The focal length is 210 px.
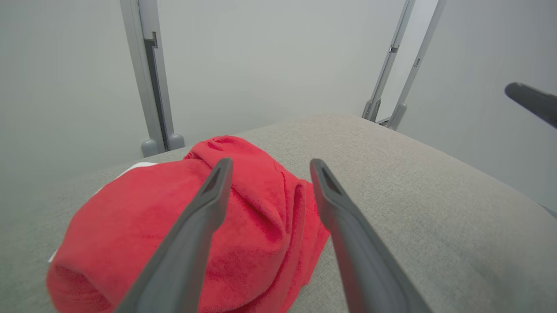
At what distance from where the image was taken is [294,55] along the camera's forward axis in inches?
27.45

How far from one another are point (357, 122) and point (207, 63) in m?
0.406

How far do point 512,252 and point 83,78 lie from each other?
746mm

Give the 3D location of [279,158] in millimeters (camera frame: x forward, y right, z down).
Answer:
(317, 1, 10)

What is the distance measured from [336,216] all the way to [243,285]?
7.9cm

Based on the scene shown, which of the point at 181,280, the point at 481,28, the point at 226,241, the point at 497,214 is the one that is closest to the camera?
the point at 181,280

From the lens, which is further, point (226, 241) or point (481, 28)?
point (481, 28)

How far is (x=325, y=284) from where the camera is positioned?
17.6 cm

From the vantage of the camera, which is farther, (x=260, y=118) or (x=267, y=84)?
(x=260, y=118)

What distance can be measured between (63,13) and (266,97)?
1.673 feet

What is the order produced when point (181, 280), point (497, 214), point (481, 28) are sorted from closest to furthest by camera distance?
point (181, 280) < point (497, 214) < point (481, 28)

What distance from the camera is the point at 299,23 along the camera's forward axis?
64.4cm

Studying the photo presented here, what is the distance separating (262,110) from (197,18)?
333mm

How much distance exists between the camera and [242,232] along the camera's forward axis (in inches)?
4.70

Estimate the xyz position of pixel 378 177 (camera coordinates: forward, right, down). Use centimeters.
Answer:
(31.8, 14.9, 3.9)

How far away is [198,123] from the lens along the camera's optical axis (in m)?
0.625

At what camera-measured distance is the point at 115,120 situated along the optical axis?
1.600 feet

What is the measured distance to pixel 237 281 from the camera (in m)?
0.117

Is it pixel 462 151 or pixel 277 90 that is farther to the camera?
pixel 462 151

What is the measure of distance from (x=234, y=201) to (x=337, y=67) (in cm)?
85.5

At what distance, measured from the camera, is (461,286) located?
197 millimetres

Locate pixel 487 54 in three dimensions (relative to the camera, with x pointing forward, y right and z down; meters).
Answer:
(0.684, 0.703, -0.329)

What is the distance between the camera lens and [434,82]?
2.727ft
